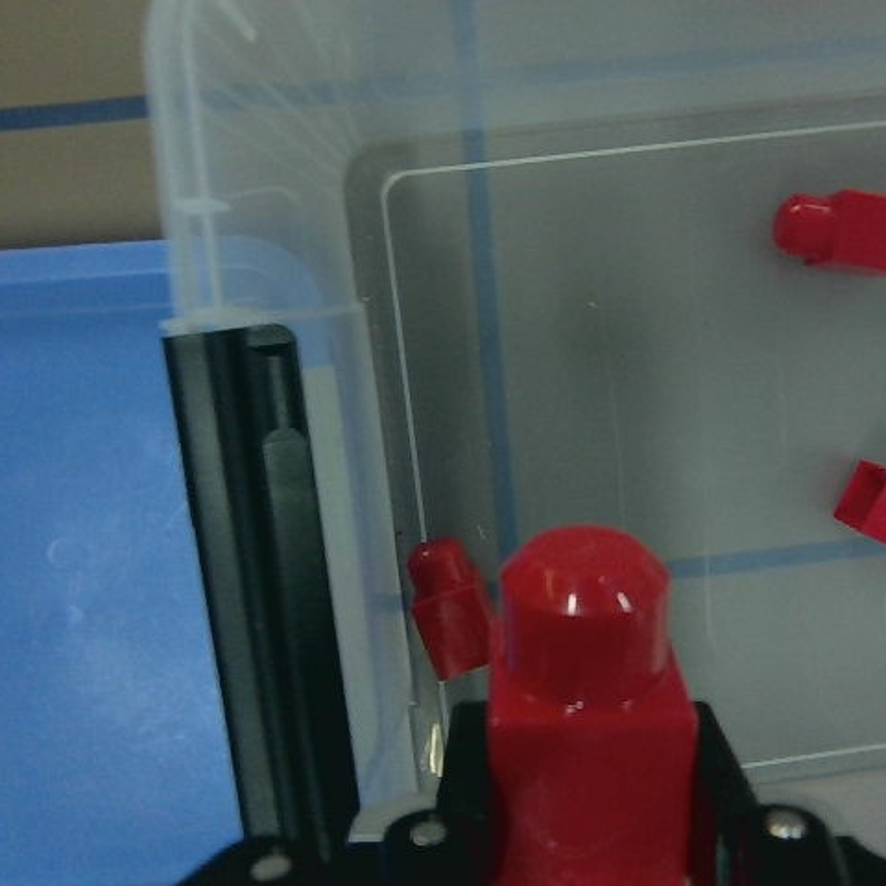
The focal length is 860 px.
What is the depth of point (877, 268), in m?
0.38
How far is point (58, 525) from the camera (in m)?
0.40
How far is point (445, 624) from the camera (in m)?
0.38
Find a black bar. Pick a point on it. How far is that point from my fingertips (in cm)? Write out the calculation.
Where the fingertips would meet: at (580, 753), depth: about 16.0 cm
Black bar: at (237, 377), depth: about 22.5 cm
Forward = object depth - fingertip depth = 22.5 - 16.0 = 6.5 cm
Right of the fingertips: about -8.5 cm
Down from the fingertips: about -7.6 cm
Distance = sqrt(forward^2 + right^2 + down^2) = sqrt(6.5^2 + (-8.5)^2 + (-7.6)^2) = 13.1 cm
